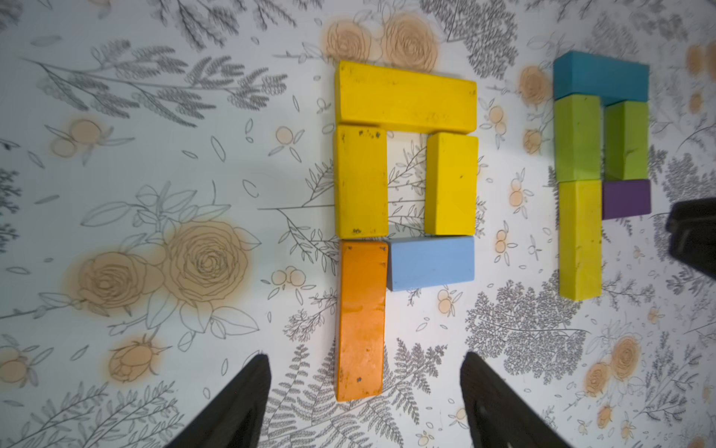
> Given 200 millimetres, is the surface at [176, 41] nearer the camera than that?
yes
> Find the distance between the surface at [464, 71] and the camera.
176 millimetres
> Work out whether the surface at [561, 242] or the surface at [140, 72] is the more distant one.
the surface at [561, 242]
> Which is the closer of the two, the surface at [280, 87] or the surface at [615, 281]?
the surface at [280, 87]
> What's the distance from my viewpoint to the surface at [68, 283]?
118 millimetres
